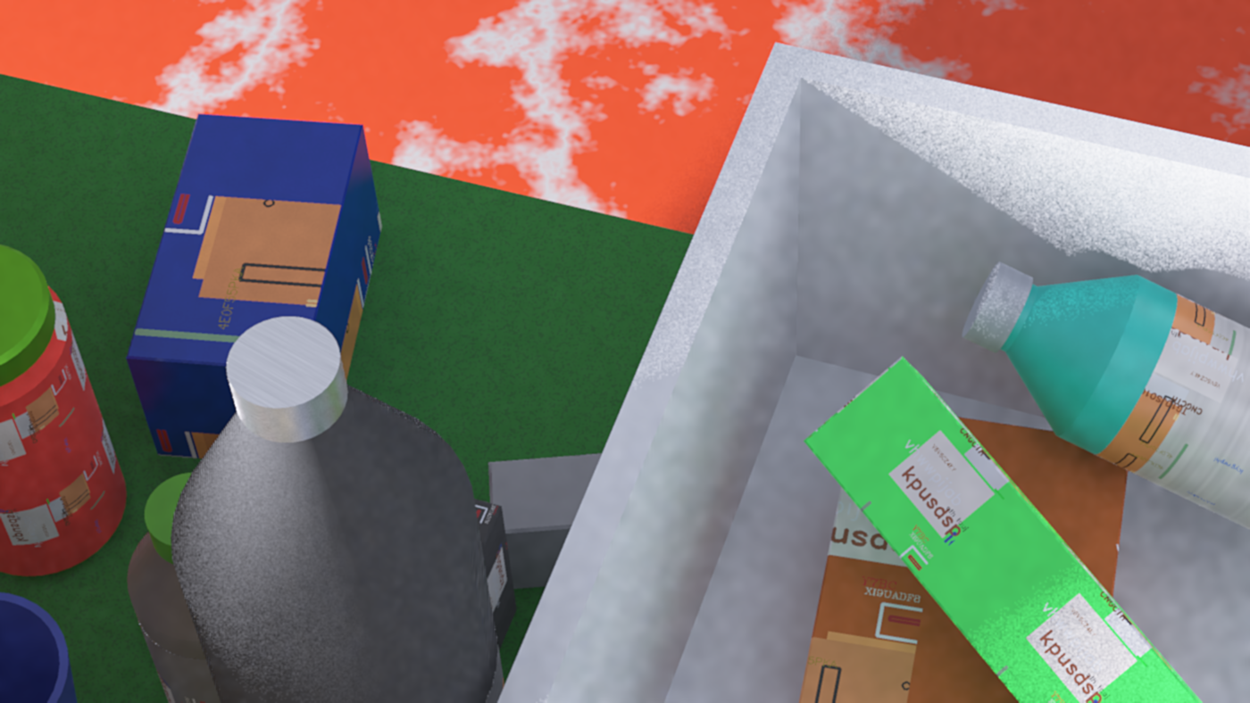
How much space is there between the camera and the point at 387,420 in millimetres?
724

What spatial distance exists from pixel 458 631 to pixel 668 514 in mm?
153

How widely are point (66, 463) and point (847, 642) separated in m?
0.298

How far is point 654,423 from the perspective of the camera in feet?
2.761

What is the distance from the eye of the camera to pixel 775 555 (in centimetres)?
100.6

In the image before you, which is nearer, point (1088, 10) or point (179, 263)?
point (179, 263)

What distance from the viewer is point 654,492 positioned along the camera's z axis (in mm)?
859

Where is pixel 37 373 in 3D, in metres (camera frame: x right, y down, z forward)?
(-0.210, 0.008, 0.929)

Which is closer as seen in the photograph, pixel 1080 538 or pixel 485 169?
pixel 1080 538

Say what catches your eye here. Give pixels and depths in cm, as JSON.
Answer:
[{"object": "box", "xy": [250, 261], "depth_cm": 102.1}]

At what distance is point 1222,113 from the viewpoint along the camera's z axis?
79.56 inches

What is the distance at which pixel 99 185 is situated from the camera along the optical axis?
113.7cm

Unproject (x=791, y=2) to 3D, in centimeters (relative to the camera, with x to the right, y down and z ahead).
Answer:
(13.5, -28.3, 211.1)

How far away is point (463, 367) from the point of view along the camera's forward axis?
42.11 inches

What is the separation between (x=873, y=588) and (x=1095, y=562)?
3.13 inches

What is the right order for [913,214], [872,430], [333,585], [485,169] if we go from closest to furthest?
[333,585] < [872,430] < [913,214] < [485,169]

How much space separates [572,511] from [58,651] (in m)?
0.196

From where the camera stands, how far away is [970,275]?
98.4cm
